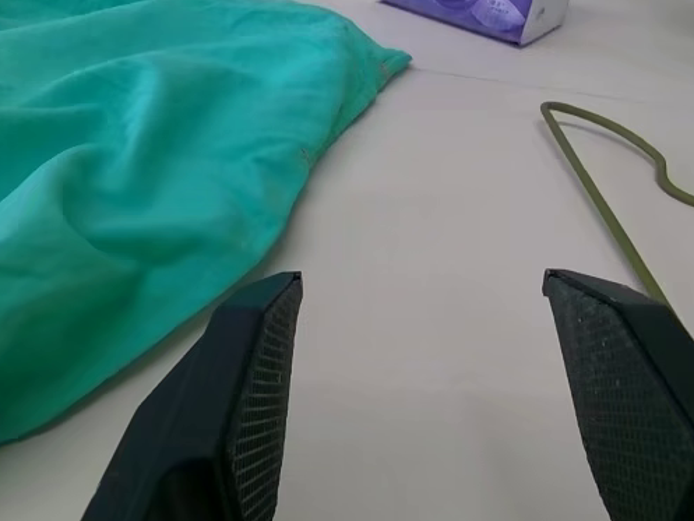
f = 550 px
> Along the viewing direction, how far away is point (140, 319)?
Point (140, 319) lies at roughly 14.8 cm from the camera.
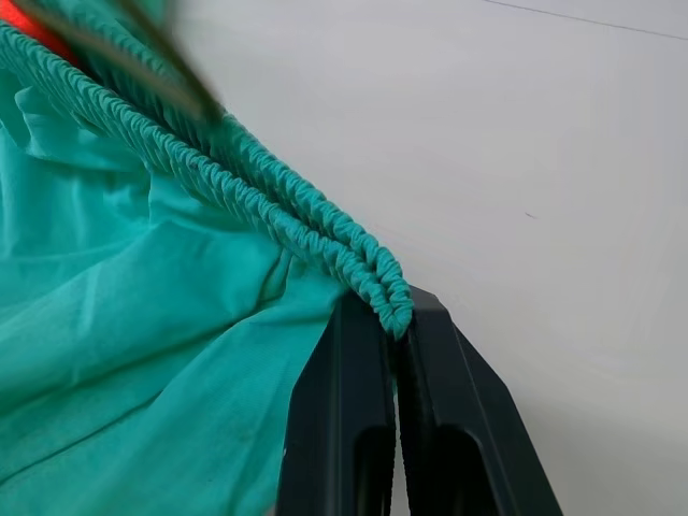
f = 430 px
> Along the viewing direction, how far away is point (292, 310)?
Point (292, 310) lies at roughly 10.1 cm from the camera.
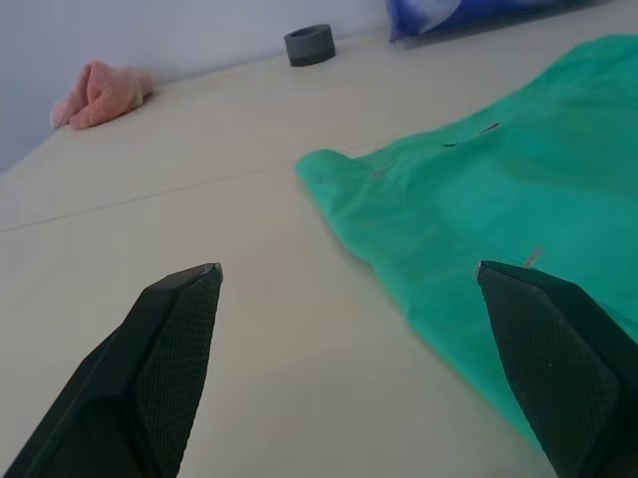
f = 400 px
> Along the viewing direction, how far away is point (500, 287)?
Point (500, 287) lies at roughly 8.9 cm from the camera.
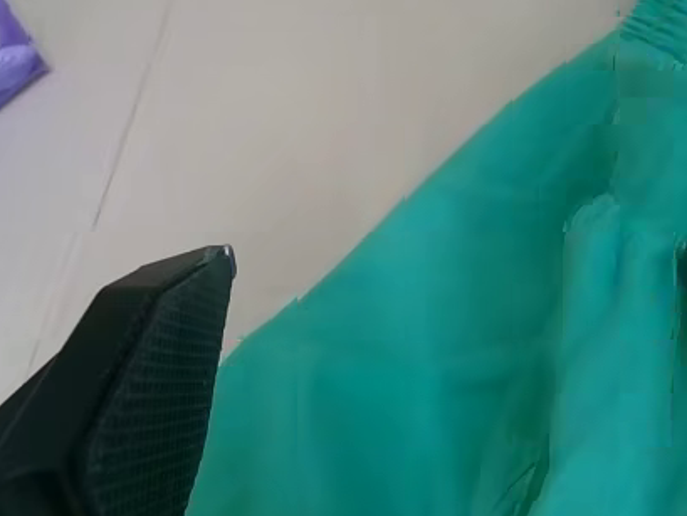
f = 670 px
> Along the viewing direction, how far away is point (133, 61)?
Point (133, 61) lies at roughly 38.8 cm from the camera.
